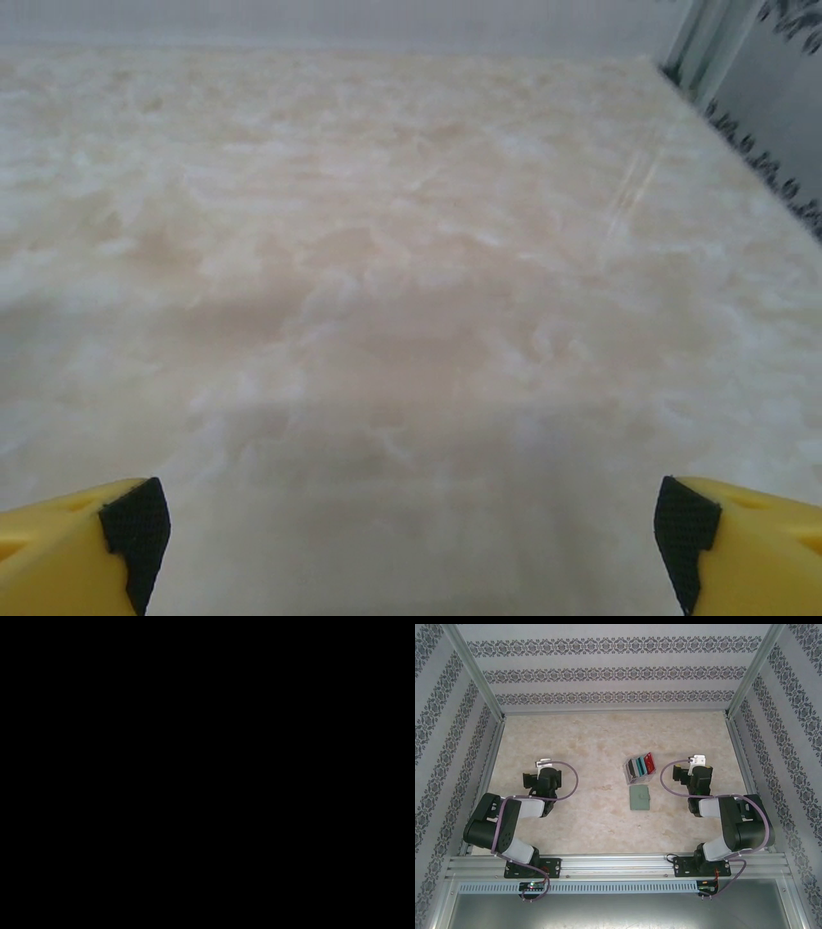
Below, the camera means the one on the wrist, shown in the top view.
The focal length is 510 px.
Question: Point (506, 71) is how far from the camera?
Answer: 38.2 centimetres

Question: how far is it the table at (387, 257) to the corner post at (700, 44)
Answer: 37.4 centimetres

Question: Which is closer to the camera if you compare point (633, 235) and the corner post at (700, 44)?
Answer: Point (633, 235)

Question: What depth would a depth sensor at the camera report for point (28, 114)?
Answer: 29.6 centimetres

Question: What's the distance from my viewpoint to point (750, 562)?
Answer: 7.0 centimetres

